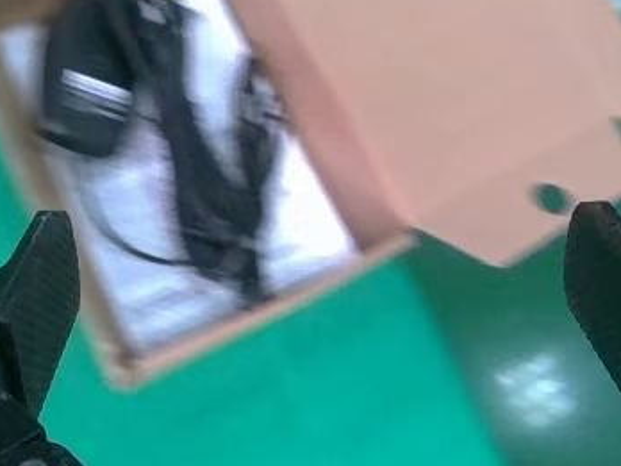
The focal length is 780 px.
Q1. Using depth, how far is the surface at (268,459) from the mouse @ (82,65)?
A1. 0.244 meters

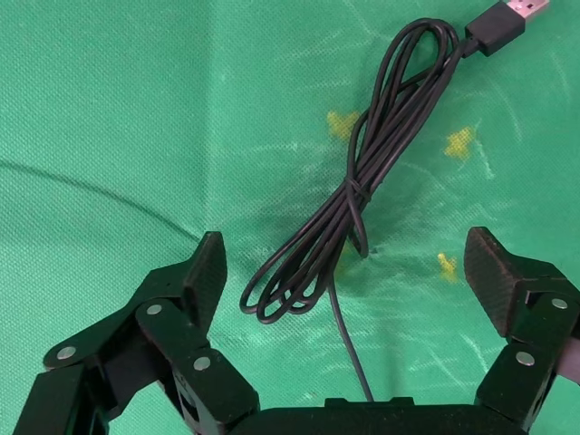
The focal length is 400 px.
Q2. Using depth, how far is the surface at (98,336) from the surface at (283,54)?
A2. 0.127 meters

